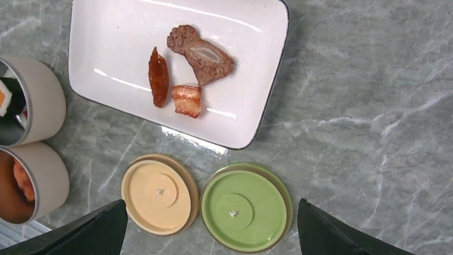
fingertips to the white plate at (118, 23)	30 centimeters.
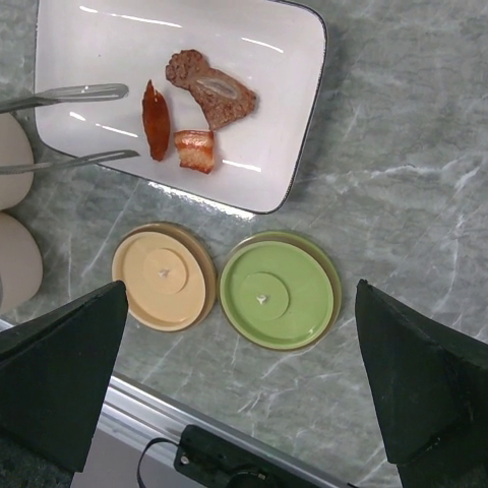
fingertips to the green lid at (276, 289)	22 centimeters.
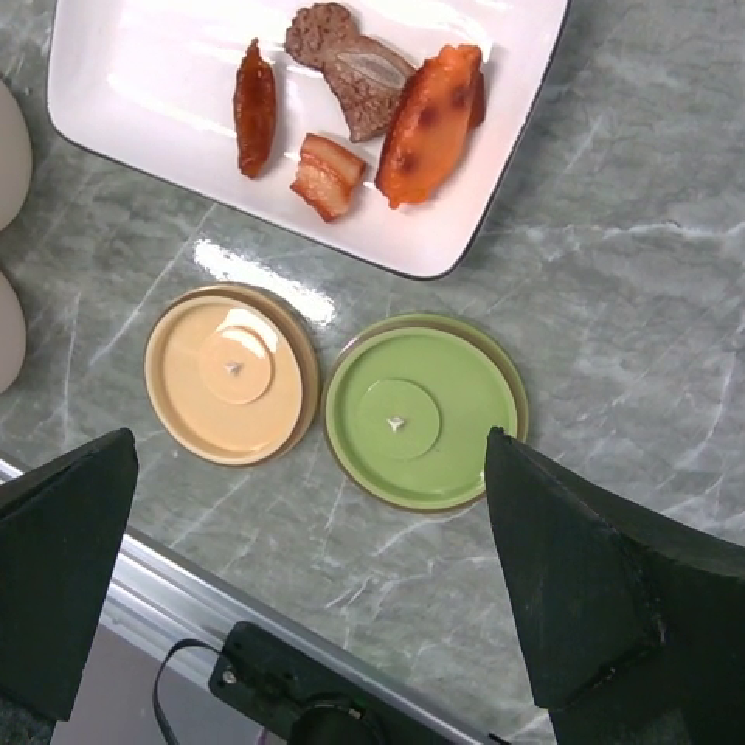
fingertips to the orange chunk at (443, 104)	19 centimeters.
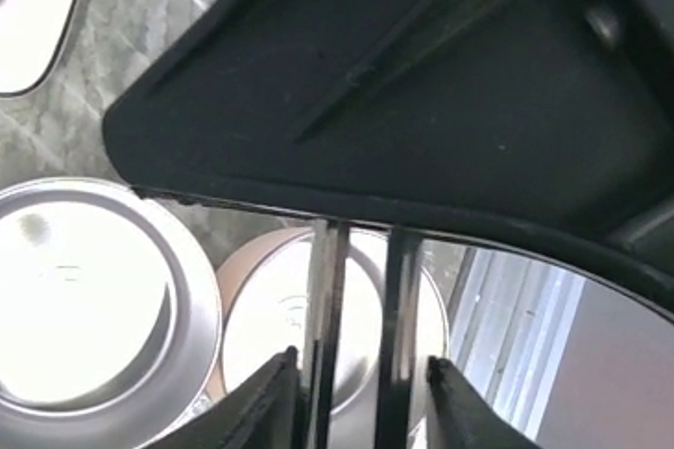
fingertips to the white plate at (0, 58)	24 centimeters.
